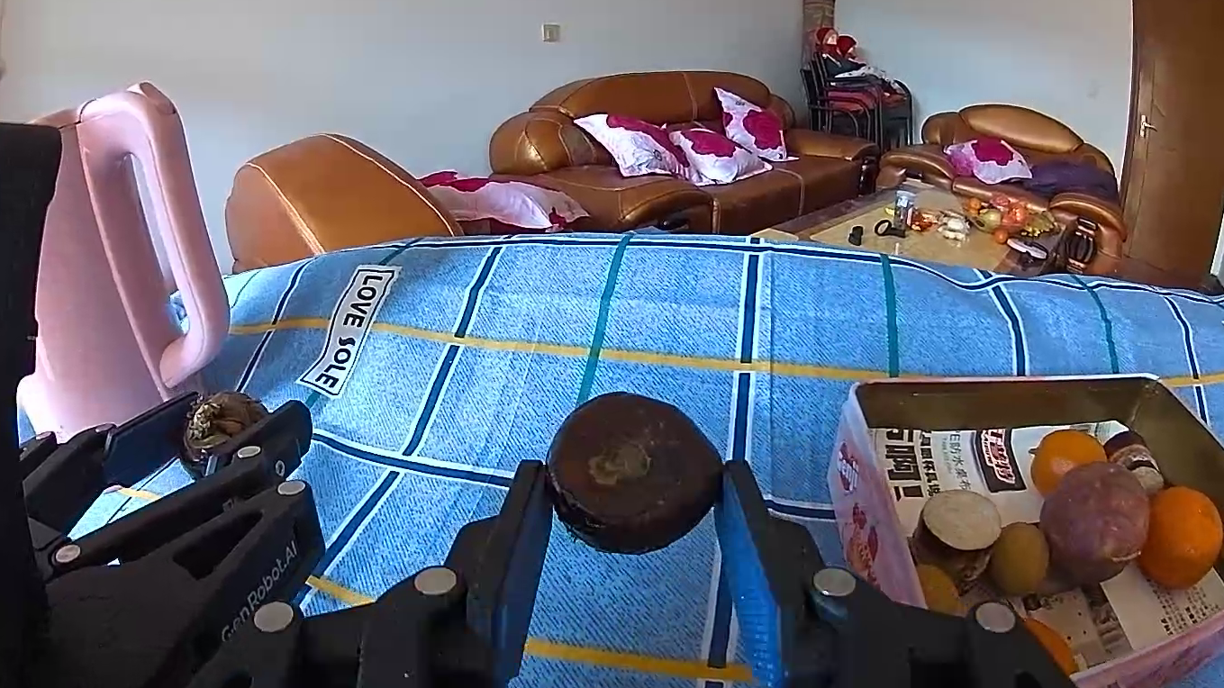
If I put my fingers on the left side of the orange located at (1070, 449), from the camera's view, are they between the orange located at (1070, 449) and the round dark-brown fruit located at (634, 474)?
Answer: Yes
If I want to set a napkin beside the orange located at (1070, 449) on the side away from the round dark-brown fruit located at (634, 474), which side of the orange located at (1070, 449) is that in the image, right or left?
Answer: Right
